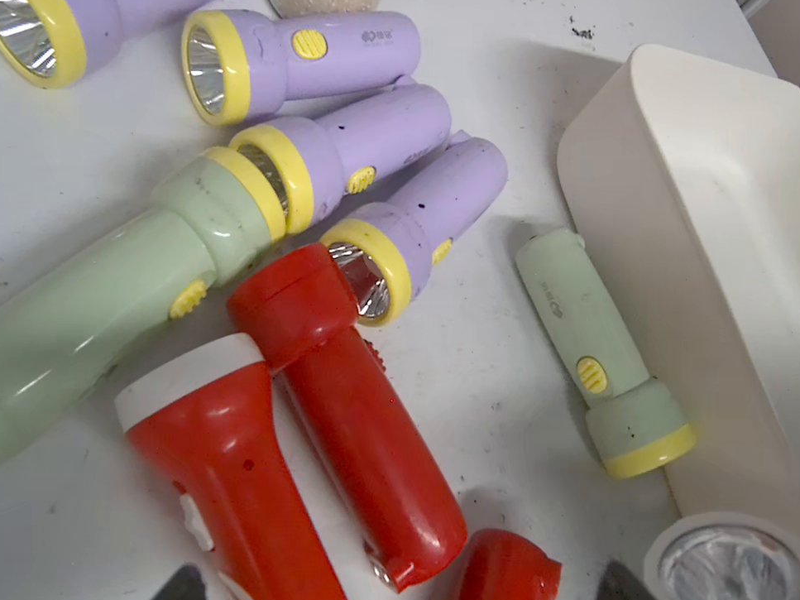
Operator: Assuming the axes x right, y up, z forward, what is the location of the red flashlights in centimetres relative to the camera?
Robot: (-1.6, -5.1, 20.2)
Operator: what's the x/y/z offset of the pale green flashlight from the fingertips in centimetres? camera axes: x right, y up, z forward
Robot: (10.0, 1.5, 18.4)
